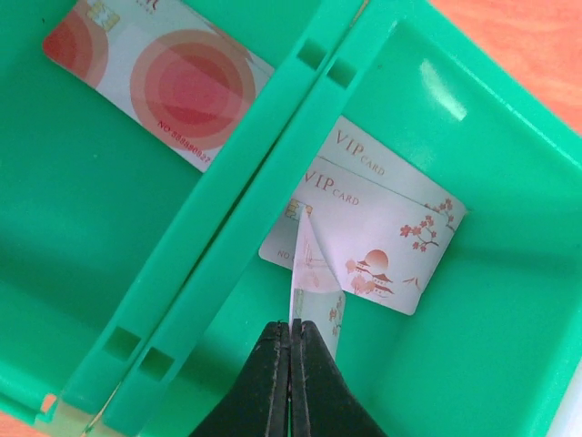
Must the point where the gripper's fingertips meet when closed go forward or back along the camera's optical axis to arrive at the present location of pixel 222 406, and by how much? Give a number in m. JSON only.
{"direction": "back", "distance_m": 0.039}

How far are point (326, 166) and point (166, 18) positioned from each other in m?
0.100

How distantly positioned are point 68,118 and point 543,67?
0.835 ft

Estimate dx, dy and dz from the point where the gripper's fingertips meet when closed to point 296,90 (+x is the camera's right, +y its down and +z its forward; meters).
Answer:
(0.002, -0.069, 0.003)

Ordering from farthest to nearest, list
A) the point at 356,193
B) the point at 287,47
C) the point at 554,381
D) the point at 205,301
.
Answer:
1. the point at 356,193
2. the point at 287,47
3. the point at 554,381
4. the point at 205,301

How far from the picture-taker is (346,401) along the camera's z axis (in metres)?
0.058

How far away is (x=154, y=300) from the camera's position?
0.089m

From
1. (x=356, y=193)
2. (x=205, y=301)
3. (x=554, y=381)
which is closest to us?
(x=205, y=301)

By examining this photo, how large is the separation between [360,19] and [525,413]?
0.133 meters

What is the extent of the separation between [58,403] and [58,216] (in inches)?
3.61

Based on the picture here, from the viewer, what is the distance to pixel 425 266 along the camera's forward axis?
185 mm

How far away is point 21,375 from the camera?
113 mm

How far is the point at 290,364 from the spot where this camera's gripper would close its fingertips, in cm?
2.1

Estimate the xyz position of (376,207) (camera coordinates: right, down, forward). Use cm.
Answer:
(4.5, -0.4, 17.9)

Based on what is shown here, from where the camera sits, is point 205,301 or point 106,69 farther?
point 106,69

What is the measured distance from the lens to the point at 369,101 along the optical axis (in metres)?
0.154

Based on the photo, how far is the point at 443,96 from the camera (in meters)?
0.127

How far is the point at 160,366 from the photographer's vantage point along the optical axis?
0.088 meters

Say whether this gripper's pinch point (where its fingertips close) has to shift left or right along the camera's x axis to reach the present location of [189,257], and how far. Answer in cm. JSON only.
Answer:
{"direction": "left", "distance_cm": 2.6}

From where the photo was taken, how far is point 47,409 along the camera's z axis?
0.367 feet

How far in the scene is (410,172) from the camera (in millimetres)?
183

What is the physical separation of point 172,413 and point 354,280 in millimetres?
99

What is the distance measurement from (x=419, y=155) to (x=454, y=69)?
6.2 centimetres

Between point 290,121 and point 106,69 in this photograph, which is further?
point 106,69

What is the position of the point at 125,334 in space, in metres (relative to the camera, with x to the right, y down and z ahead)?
(-0.040, 0.029, 0.088)

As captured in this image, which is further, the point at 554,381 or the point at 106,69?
the point at 106,69

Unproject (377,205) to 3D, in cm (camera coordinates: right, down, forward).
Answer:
(4.5, -0.5, 17.9)
